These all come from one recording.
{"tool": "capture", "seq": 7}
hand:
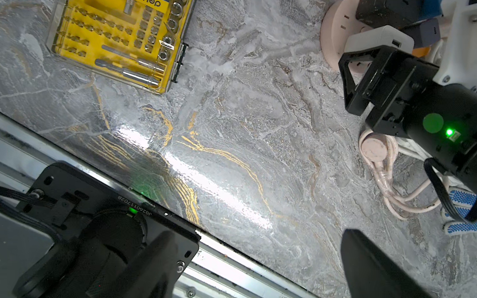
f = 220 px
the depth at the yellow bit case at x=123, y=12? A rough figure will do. 22 centimeters
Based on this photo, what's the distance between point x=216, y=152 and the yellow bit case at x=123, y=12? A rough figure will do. 18 centimeters
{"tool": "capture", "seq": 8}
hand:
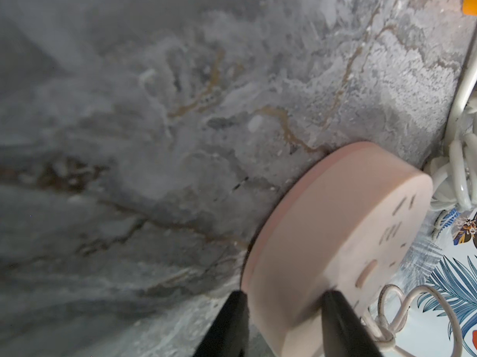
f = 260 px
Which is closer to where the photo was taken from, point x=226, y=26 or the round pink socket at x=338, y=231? Point x=226, y=26
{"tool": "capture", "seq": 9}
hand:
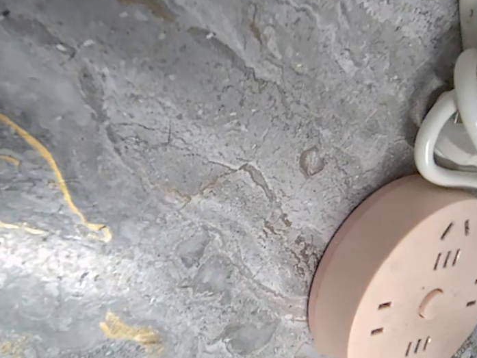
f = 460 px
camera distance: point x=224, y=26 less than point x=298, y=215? Yes
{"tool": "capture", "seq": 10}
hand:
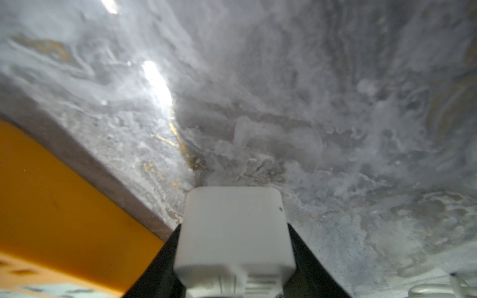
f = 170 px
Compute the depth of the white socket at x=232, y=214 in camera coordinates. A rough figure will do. 7 centimeters
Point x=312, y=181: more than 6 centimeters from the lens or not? Yes
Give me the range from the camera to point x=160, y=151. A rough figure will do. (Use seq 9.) 14 centimeters
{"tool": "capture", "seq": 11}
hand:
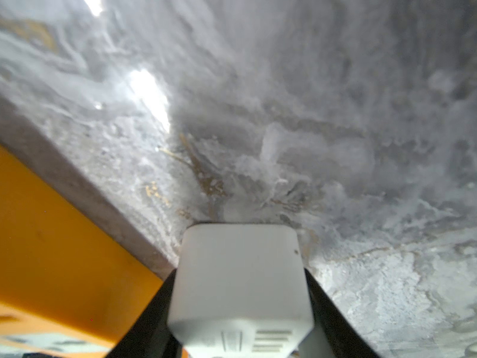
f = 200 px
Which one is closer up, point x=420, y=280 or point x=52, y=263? Point x=52, y=263
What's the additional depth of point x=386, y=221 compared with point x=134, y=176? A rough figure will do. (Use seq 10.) 3 centimeters
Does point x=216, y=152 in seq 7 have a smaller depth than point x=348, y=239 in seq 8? No
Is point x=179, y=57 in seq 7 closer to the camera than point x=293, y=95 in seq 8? No
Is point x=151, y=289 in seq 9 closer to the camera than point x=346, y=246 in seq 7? No
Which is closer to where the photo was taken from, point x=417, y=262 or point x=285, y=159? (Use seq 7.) Point x=285, y=159
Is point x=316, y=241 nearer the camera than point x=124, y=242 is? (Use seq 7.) No
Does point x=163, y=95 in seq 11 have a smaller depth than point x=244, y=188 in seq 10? Yes
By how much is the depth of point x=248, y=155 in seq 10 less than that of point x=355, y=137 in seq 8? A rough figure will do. 4 centimeters
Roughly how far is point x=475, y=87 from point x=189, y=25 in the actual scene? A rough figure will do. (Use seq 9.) 12 centimeters
